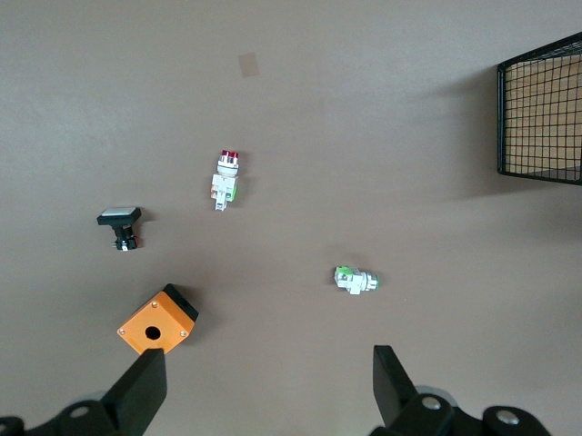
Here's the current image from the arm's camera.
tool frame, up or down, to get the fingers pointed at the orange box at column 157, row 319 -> down
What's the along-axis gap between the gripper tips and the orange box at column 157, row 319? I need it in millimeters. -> 315
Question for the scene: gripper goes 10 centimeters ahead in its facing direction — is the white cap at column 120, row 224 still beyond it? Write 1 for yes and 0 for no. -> 1
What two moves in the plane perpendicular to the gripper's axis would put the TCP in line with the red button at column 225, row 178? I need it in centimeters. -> left 8.5, up 9.3
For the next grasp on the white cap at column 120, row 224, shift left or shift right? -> left
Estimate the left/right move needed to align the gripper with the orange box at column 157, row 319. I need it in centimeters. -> left 17.9
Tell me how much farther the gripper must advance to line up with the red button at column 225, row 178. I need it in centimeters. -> 33.0
